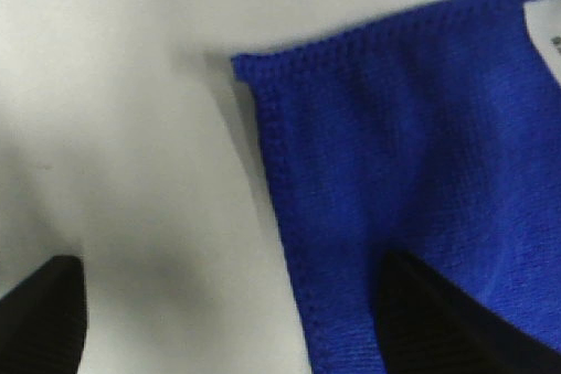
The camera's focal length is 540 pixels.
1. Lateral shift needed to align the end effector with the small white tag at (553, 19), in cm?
Right 6.5 centimeters.
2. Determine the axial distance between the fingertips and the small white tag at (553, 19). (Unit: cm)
Around 1.0 centimeters.
